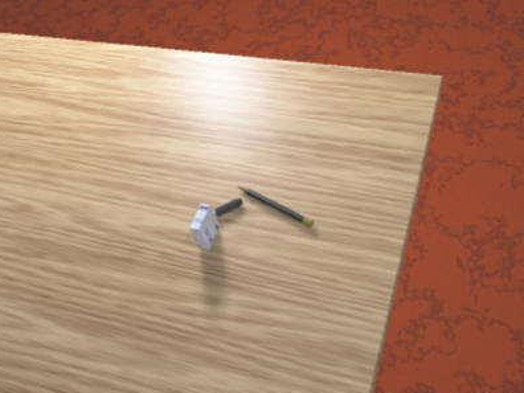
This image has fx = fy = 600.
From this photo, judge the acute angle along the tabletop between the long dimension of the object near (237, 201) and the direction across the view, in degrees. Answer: 24°
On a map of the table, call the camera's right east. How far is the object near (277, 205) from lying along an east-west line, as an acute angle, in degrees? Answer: 37°
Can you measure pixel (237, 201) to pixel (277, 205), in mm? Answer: 59 millimetres
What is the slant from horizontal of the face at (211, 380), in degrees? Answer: 0°
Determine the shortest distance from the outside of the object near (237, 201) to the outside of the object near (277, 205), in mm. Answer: 11 millimetres
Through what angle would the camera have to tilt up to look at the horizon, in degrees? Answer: 53°
